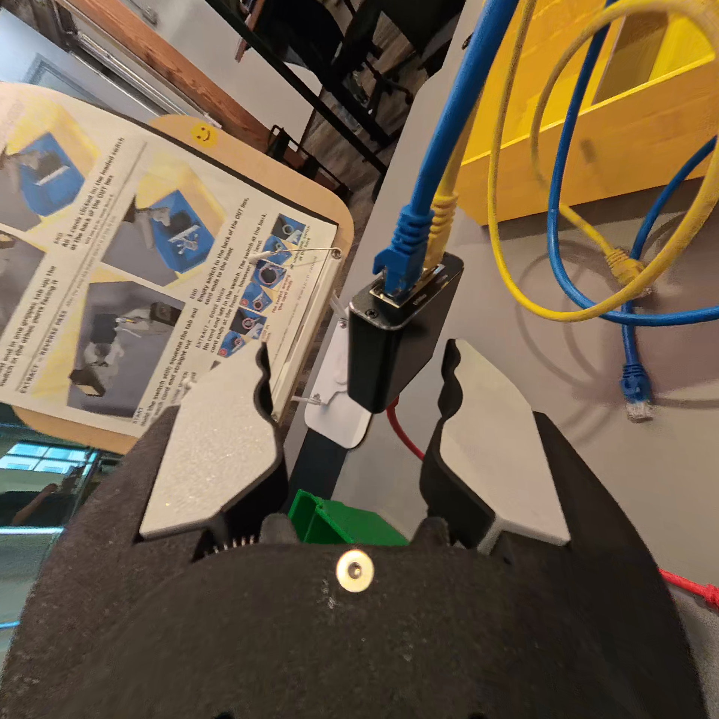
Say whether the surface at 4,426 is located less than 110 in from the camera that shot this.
no
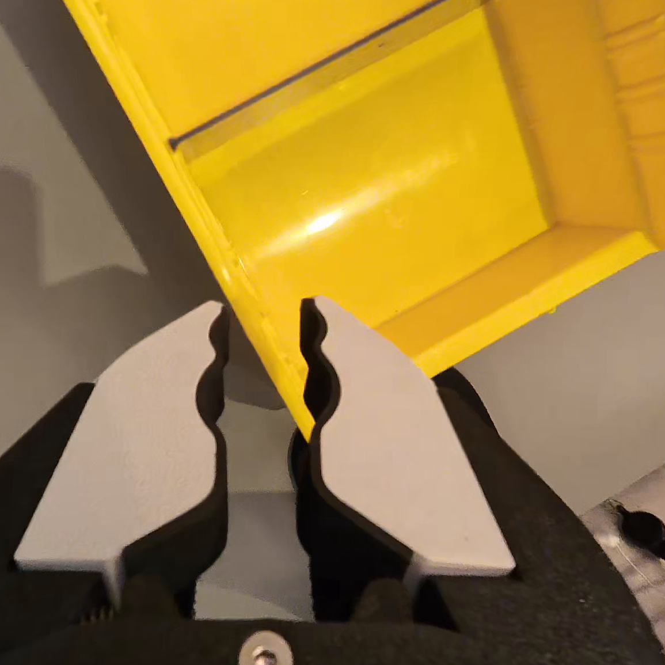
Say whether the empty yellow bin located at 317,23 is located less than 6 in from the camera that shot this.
no
